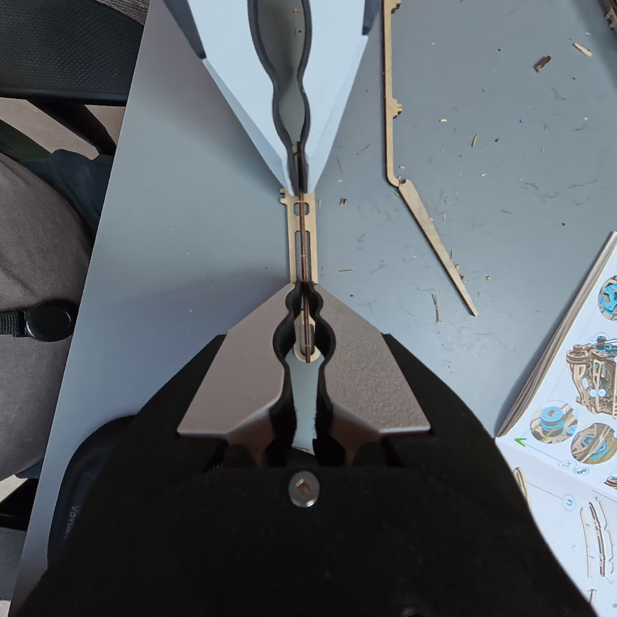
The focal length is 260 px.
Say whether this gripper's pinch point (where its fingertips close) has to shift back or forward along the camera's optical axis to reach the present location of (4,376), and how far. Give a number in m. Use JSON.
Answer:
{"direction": "forward", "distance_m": 0.036}

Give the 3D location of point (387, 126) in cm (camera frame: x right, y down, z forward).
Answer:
(4.6, -10.7, 15.2)

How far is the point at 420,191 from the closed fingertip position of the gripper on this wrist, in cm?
9.2

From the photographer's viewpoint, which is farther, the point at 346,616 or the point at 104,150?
the point at 104,150

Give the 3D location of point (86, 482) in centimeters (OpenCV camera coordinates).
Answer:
(-12.7, 10.0, 14.8)

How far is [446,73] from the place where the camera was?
0.153 m

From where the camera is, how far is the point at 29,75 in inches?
9.29

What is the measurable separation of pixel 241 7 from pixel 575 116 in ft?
0.652

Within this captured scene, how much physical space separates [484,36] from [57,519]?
1.243ft

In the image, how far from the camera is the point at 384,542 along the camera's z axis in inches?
1.71

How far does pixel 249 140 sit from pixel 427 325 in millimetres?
157

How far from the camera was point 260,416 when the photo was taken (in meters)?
0.068

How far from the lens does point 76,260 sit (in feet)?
0.759

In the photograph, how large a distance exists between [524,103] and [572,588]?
0.729 feet

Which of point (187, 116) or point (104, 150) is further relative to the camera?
point (104, 150)

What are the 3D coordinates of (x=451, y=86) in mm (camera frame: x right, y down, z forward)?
(85, -132, 154)

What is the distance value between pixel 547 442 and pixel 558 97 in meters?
0.216

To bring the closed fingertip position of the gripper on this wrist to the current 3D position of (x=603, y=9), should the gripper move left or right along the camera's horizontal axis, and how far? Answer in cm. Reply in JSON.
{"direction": "right", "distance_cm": 17.5}

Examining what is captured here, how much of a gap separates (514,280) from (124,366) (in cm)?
25.4

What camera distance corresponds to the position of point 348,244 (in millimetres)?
161

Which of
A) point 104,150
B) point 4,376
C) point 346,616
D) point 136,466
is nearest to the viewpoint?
point 346,616

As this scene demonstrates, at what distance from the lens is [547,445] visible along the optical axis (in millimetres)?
170

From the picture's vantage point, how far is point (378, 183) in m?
0.158

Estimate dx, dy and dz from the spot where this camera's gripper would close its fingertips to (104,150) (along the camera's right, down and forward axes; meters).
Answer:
(-0.337, -0.250, 0.277)

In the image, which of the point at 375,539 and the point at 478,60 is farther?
the point at 478,60

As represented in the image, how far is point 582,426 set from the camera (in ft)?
0.550

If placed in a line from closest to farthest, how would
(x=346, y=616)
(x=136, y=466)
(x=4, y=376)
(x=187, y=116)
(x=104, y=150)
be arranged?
(x=346, y=616), (x=136, y=466), (x=187, y=116), (x=4, y=376), (x=104, y=150)
